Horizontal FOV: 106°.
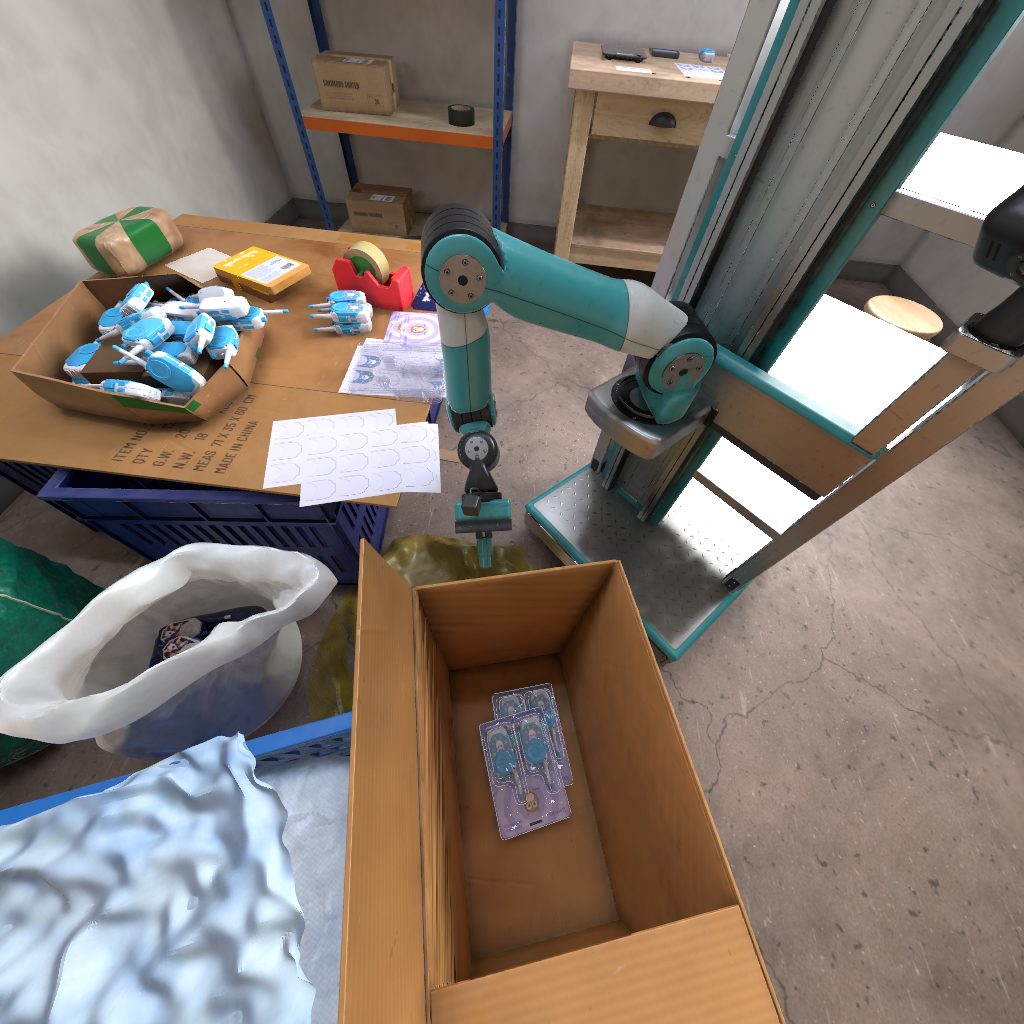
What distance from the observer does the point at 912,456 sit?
0.57 metres

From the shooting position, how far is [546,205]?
2.19 meters

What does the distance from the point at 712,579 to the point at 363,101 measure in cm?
238.0

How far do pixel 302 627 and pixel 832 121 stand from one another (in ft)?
4.43

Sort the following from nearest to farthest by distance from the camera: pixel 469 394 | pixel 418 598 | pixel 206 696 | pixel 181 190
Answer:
pixel 418 598 → pixel 469 394 → pixel 206 696 → pixel 181 190

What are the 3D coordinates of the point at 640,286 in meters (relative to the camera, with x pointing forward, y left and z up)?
(0.522, -0.174, 0.306)

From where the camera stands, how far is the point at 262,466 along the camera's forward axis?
2.476 ft

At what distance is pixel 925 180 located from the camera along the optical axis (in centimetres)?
48.1

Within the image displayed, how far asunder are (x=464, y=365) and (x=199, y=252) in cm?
125.1

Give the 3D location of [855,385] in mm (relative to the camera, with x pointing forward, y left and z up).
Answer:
(671, -598, 220)

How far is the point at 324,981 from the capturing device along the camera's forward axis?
17.19 inches

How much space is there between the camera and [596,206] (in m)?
2.10

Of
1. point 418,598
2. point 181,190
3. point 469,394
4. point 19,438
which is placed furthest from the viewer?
point 181,190

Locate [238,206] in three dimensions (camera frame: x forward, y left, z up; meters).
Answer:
(1.911, 1.357, 1.516)

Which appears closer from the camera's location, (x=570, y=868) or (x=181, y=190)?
(x=570, y=868)

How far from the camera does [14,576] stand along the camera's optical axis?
72.9cm

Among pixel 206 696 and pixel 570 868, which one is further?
pixel 570 868

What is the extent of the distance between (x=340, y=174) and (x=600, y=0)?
1473mm

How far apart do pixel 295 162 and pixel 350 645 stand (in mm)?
2691

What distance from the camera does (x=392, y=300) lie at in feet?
3.44

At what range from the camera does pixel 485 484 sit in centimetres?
63.7

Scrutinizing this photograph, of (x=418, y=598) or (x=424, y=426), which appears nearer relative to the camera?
(x=418, y=598)

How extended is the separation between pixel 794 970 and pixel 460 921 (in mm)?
668
